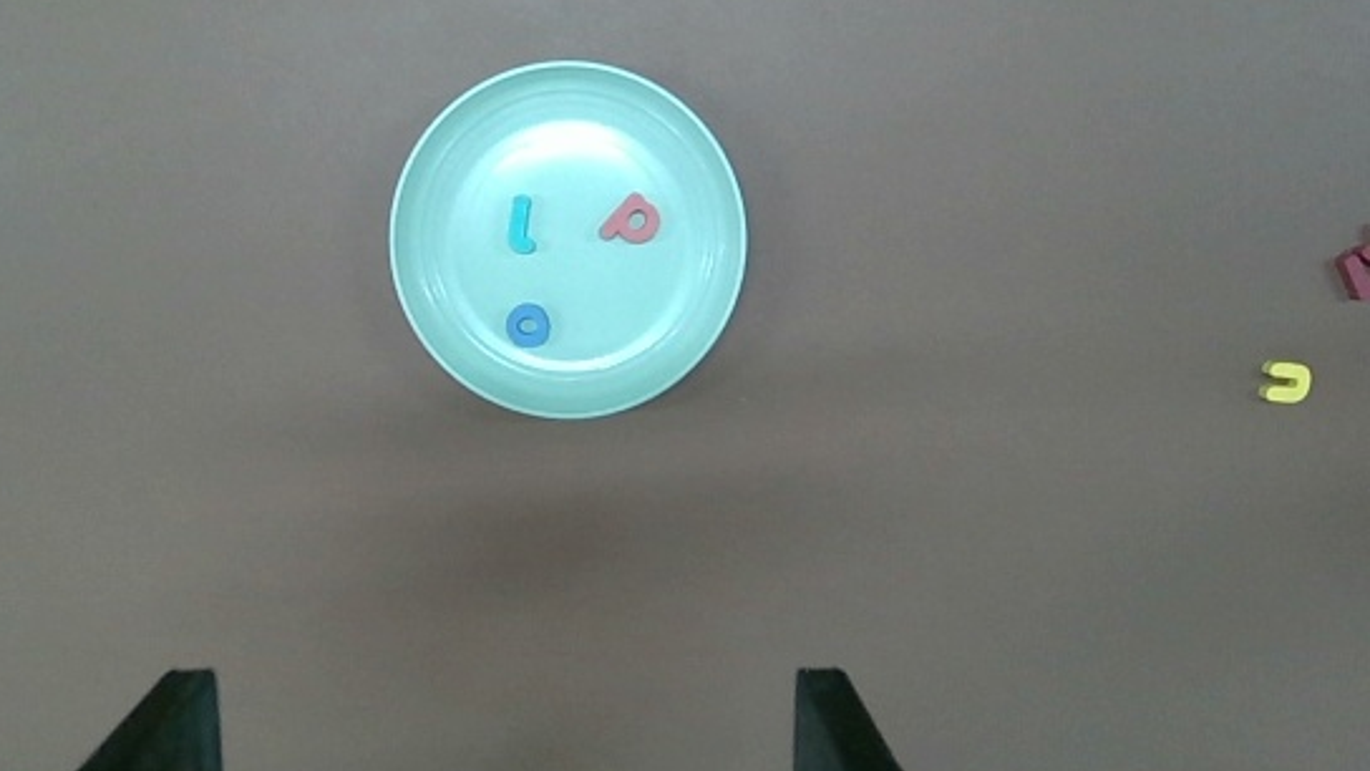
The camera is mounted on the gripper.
Query: Can the hand, opened 10 centimeters, get around the green plate?
Result: no
Query: Camera-to-green plate range? No need to be exact. Answer in a sentence.
Result: The z-distance from the camera to the green plate is 56 centimeters.
